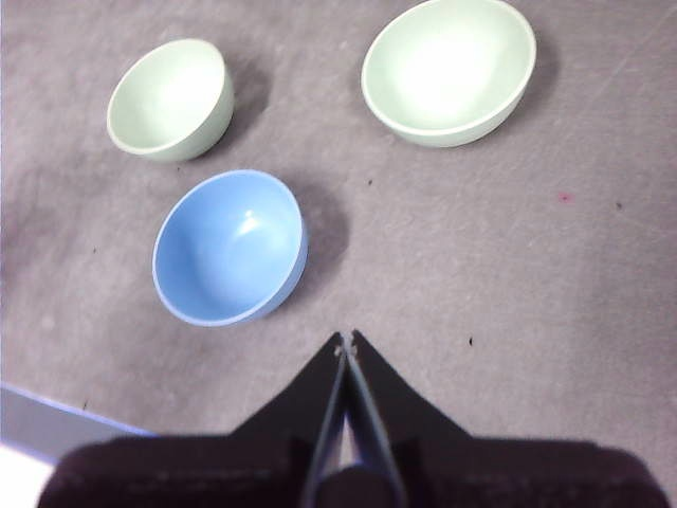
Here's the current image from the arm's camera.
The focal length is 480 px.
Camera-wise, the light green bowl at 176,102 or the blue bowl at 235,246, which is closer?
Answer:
the blue bowl
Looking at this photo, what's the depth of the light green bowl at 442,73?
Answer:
about 0.440m
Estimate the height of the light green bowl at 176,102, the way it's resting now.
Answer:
about 0.056m
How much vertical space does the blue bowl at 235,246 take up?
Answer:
about 0.051m
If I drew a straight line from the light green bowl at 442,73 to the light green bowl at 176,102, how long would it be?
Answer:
about 0.287m
